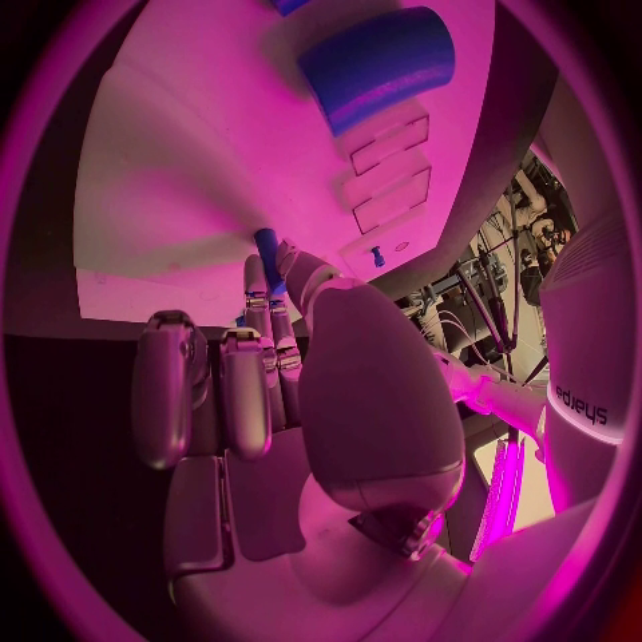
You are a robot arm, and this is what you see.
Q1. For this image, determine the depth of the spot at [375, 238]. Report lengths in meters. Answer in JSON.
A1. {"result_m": 0.197}

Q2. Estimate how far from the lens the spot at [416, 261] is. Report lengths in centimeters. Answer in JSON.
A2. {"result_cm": 34.1}

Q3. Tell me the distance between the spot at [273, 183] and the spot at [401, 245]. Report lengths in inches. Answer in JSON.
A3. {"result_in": 7.9}

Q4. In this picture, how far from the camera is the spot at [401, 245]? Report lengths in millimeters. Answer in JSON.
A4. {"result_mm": 234}

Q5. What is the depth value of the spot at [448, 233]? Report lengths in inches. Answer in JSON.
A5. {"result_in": 10.5}

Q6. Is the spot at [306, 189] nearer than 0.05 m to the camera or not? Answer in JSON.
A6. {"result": false}

